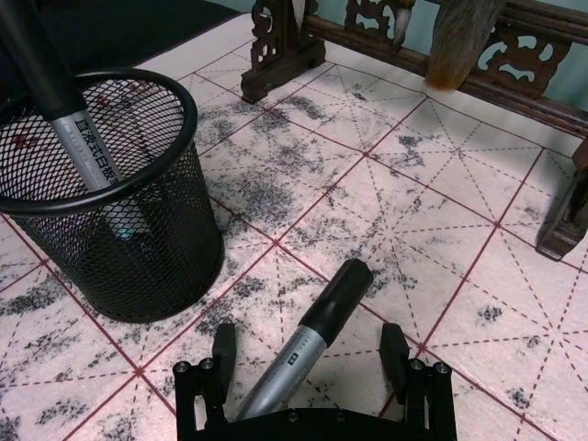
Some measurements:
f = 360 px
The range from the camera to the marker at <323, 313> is 0.177 meters.
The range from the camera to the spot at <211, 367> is 0.136 meters.
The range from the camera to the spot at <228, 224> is 0.233 meters.
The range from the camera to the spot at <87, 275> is 0.155 meters.
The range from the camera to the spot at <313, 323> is 0.175 meters.
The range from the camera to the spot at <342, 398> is 0.168 meters.
